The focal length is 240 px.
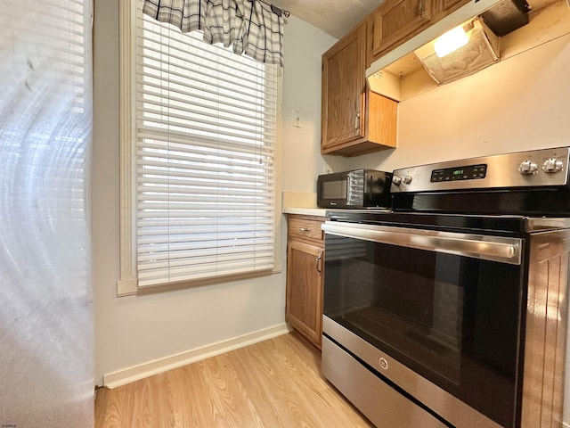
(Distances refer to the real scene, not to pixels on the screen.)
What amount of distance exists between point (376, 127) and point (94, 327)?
200 cm

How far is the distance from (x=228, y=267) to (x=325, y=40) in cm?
193

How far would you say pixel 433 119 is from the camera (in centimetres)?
151

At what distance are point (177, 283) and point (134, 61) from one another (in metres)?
1.24

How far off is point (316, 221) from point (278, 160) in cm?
56

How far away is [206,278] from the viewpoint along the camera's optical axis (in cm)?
152

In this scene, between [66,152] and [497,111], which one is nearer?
[66,152]

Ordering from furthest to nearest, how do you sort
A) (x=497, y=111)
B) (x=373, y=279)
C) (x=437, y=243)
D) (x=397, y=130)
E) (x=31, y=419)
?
(x=397, y=130)
(x=497, y=111)
(x=373, y=279)
(x=437, y=243)
(x=31, y=419)

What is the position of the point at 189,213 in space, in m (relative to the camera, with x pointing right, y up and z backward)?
(-0.57, 0.00, -1.45)

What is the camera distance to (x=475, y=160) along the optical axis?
117 cm

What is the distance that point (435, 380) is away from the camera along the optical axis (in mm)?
823

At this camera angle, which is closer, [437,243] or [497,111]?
[437,243]

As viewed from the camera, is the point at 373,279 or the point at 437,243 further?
the point at 373,279

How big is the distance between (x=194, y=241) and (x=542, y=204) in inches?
65.4

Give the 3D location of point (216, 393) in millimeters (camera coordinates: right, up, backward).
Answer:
(-347, -914, -1238)

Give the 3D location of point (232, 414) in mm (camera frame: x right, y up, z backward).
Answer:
(-240, -922, -1121)

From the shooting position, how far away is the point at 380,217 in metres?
0.99

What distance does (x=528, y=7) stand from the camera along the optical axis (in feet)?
3.50

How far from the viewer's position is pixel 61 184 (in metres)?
0.48

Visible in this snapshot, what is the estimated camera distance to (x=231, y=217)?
1590 mm

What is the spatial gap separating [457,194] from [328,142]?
0.99m

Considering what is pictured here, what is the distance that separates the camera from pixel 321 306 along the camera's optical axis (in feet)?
4.83

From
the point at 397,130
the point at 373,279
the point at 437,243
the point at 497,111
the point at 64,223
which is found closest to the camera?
the point at 64,223
